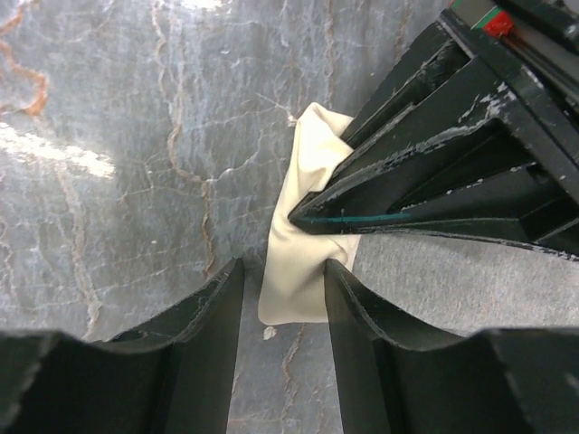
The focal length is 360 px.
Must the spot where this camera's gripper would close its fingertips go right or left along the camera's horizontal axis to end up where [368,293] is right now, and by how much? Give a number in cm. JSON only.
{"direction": "right", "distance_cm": 2.6}

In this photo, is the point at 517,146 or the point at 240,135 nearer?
the point at 517,146

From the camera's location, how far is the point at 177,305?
0.316 ft

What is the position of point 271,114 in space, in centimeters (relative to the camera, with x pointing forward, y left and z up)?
(13.8, 0.6, 4.0)

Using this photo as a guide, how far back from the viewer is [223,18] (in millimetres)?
123

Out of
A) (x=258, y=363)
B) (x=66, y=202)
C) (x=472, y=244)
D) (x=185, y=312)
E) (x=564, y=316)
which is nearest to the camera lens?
(x=185, y=312)

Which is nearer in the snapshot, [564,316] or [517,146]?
[517,146]

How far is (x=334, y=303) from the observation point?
115 millimetres

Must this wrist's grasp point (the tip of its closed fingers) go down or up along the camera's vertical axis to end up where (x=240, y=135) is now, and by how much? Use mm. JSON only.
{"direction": "up", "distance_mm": 53}

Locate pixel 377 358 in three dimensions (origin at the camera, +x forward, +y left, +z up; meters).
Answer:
(0.062, -0.016, -0.025)

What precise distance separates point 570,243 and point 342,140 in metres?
0.083

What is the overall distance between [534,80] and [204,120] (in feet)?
0.332

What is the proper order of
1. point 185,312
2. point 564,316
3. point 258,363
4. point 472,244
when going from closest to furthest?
1. point 185,312
2. point 258,363
3. point 472,244
4. point 564,316

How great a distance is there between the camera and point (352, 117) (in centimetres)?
14.9

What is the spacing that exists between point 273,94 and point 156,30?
0.150 feet

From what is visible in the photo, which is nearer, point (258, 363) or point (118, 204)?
point (118, 204)

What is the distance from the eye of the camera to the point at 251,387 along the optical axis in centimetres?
17.5

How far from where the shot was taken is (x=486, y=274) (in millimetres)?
204

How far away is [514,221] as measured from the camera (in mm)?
118

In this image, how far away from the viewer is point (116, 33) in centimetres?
11.5

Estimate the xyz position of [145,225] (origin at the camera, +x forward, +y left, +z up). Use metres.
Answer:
(0.136, 0.055, -0.003)

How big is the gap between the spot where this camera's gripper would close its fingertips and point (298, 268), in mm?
7

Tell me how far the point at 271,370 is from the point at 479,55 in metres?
0.157

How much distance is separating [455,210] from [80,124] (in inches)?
5.08

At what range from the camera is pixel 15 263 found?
0.126 m

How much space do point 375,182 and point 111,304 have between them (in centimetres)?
11.2

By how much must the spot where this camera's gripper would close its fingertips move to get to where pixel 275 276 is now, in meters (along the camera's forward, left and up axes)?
(0.004, 0.003, -0.004)
